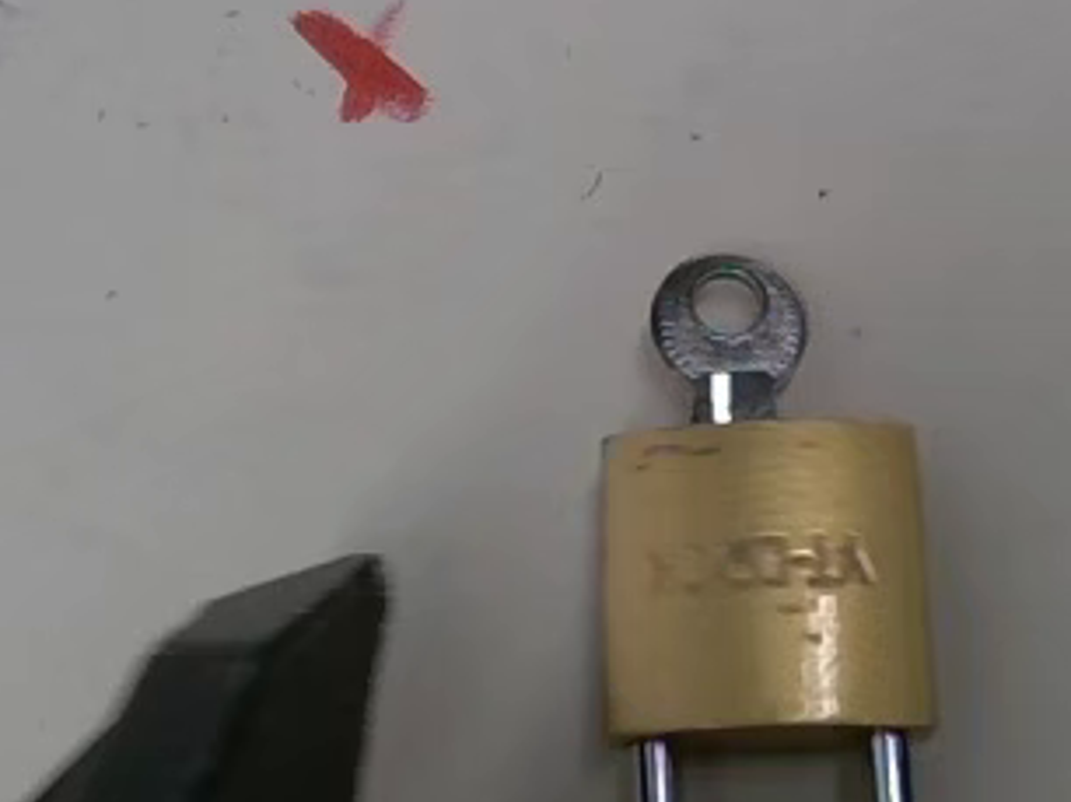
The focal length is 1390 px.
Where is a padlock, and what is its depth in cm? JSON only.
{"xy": [761, 534], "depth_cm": 9.9}
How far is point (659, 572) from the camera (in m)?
0.100
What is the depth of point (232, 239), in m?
0.119
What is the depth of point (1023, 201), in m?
0.115
